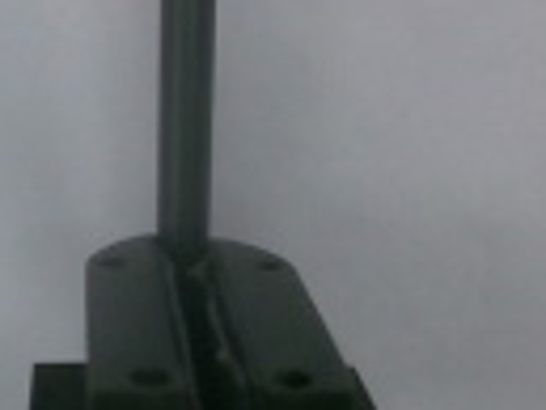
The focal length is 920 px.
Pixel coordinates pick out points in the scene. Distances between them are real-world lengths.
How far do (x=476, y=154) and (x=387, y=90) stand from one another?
13 millimetres

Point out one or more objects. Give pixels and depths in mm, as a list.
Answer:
- thin dark makeup brush handle [188,10]: 84 mm

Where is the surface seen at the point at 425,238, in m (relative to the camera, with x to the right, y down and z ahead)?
(0.018, 0.004, 0.119)

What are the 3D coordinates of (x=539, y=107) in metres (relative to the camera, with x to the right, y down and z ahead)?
(0.031, -0.011, 0.119)

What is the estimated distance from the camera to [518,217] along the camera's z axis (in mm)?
119

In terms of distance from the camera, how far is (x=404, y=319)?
12.0 centimetres

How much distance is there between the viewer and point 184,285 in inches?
3.58

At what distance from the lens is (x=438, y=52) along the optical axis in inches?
4.62

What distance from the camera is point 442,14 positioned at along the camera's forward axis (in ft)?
0.38

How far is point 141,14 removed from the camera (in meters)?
0.12

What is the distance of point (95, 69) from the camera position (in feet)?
0.38

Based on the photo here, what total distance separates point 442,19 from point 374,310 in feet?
0.12

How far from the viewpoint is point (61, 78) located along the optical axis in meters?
0.12
